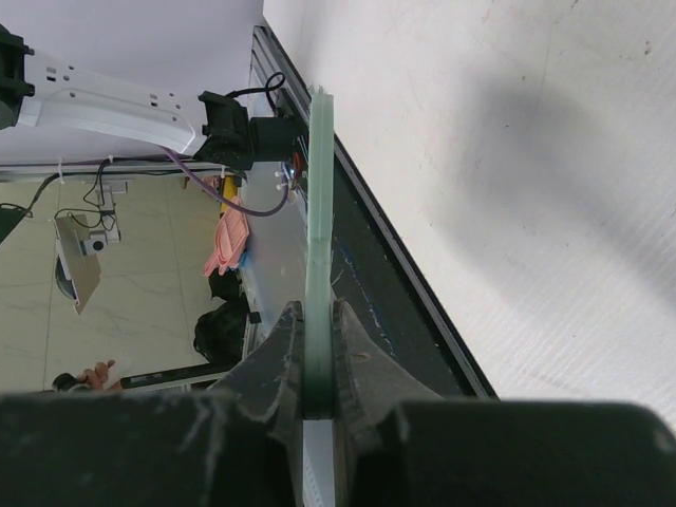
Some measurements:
Work out how far point (320,318) is from point (413,195).
[A] 13cm
[B] 29cm
[B]
depth from camera for point (514,168)
[A] 6cm
[B] 29cm
[C] 13cm
[B]
From this vantage point, how far off is point (320,318)?
[A] 12cm
[B] 19cm
[A]
which is deeper point (596,349) or point (294,405)
[A] point (596,349)
[B] point (294,405)
[A]
